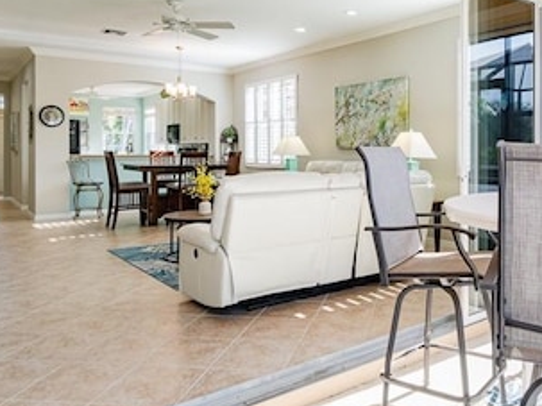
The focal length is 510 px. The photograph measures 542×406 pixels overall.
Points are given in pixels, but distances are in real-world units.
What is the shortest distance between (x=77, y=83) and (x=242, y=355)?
7.04 m

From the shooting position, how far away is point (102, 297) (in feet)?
14.0

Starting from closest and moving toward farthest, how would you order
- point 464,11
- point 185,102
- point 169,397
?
point 169,397 < point 464,11 < point 185,102

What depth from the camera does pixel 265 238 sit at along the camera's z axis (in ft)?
11.5

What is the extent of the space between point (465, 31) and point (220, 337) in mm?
2483

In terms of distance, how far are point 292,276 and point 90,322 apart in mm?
1286

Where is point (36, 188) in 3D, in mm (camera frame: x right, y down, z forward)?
(-3391, -275, 8784)

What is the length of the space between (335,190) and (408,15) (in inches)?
130

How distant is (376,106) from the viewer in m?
6.45

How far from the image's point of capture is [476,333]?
3139mm

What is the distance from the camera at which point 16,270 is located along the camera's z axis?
17.5 feet

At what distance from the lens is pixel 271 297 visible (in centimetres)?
388

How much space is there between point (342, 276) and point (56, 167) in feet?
20.6

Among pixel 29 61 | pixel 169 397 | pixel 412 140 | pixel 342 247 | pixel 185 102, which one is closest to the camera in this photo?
pixel 169 397

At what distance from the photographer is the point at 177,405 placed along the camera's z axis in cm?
240

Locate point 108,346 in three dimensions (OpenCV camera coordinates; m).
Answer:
(-0.85, 0.78, 3.23)

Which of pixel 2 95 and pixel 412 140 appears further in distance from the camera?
pixel 2 95

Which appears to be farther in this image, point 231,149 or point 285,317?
point 231,149

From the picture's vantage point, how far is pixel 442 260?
2.20m

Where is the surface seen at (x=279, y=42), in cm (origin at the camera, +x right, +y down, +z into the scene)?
(18, -245, 769)

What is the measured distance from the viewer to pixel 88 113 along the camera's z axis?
1156 centimetres

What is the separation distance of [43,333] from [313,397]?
182 centimetres

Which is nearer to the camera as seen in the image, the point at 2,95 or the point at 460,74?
the point at 460,74
